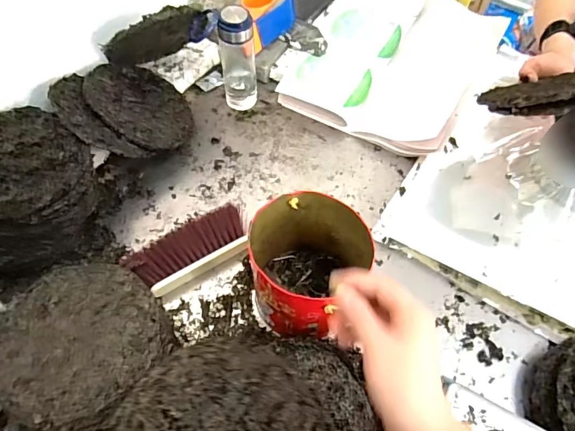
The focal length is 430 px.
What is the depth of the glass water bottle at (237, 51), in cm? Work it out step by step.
Edges: (234, 4), (241, 111)
Physical span ≈ 21.1 cm
Apparent span = sqrt((241 - 234)^2 + (111 - 4)^2) = 107 px
Depth = focal length * physical span / apparent span = 430 * 21.1 / 107 = 84.8 cm
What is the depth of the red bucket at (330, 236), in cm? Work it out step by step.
Edges: (311, 191), (311, 334)
Physical span ≈ 21.8 cm
Apparent span = 334 - 191 = 143 px
Depth = focal length * physical span / apparent span = 430 * 21.8 / 143 = 65.6 cm
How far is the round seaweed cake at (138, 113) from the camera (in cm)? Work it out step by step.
Edges: (90, 71), (187, 142)
Physical span ≈ 22.7 cm
Apparent span = sqrt((187 - 90)^2 + (142 - 71)^2) = 120 px
Depth = focal length * physical span / apparent span = 430 * 22.7 / 120 = 81.3 cm
